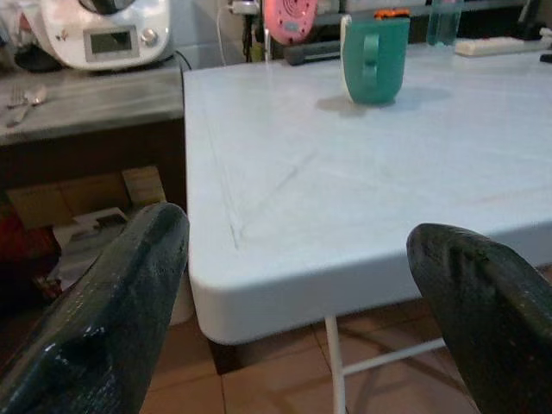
Of the point at (530,223) and the point at (487,185), the one nearer the lens is the point at (530,223).
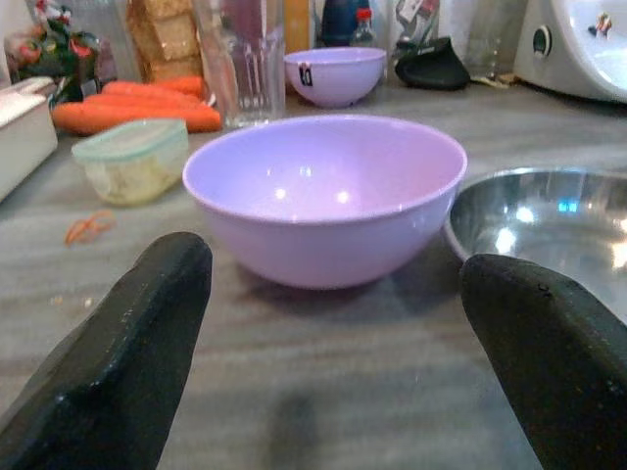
Of the point at (10,219) and the point at (286,182), the one nearer the lens is the point at (286,182).
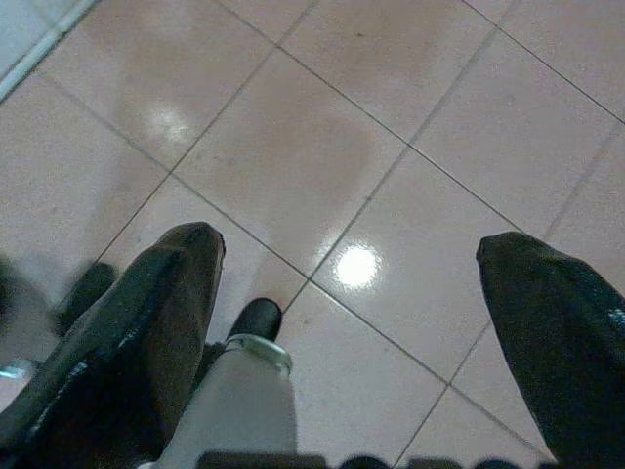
Of the point at (195,241) and the point at (313,311), the one nearer the lens is the point at (195,241).
